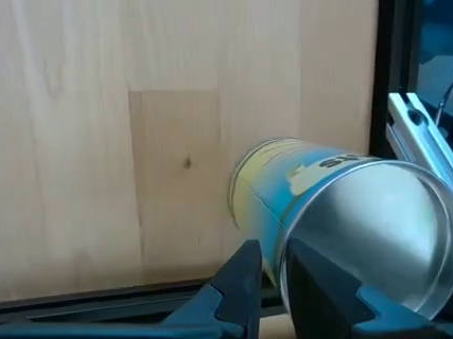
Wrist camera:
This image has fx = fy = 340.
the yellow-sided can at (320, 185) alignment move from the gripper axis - right 0.018 m, up 0.019 m
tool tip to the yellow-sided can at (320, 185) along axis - 0.012 m
